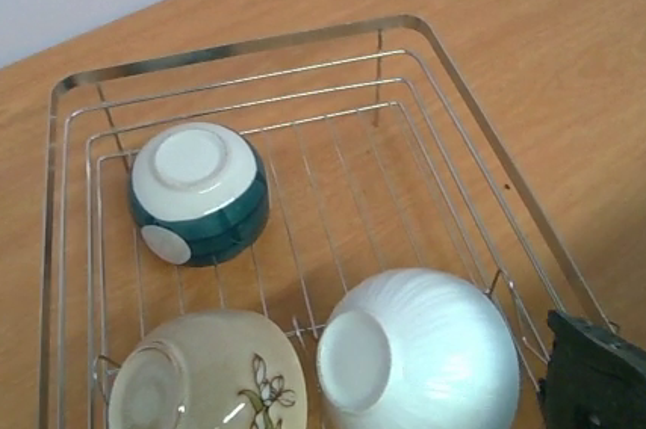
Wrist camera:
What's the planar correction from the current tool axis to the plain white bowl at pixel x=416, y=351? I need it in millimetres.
81 mm to the right / 157 mm down
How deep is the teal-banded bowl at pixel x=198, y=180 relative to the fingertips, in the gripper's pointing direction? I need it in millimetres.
298 mm
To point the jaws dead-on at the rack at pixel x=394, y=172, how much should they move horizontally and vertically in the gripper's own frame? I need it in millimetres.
117 mm to the right / 182 mm down
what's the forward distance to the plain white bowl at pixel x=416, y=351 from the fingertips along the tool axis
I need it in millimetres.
154 mm
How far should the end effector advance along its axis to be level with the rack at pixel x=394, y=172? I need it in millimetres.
386 mm
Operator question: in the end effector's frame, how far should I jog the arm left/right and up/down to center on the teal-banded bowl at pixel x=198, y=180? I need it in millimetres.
44 mm to the left / 140 mm down
